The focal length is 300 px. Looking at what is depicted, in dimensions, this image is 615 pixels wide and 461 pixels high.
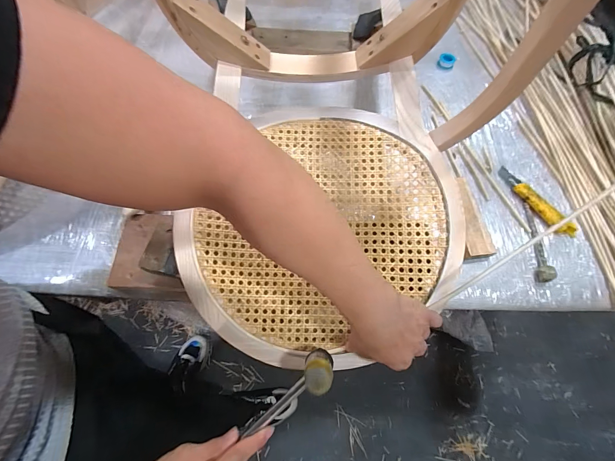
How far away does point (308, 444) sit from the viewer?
105.8 centimetres

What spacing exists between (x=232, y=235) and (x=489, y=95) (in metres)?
0.424

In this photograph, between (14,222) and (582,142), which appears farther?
(582,142)

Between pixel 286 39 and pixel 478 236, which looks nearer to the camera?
pixel 478 236

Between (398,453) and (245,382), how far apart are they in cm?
59.6

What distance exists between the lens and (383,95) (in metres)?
0.727

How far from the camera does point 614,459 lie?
1.044 metres

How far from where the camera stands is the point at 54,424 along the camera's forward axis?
0.412m

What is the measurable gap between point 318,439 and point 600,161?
3.759ft

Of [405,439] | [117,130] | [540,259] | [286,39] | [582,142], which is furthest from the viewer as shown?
[405,439]

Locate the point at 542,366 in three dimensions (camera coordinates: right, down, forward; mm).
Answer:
(936, 540, 1173)

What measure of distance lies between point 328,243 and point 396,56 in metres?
0.455

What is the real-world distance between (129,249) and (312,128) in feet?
1.249

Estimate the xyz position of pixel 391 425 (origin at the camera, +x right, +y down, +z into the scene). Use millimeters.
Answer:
(304, 706, 1085)

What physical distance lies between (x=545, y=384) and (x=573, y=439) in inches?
7.19

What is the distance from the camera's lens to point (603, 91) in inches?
25.12

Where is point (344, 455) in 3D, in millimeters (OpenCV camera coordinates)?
(130, 784, 1050)

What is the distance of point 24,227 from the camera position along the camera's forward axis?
555 millimetres

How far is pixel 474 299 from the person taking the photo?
1.737ft

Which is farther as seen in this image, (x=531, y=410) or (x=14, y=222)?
(x=531, y=410)

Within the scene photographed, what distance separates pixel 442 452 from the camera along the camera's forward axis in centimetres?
104.5

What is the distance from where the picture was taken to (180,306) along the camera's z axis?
1.216m

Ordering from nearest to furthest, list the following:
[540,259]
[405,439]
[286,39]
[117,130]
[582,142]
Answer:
[117,130], [540,259], [582,142], [286,39], [405,439]
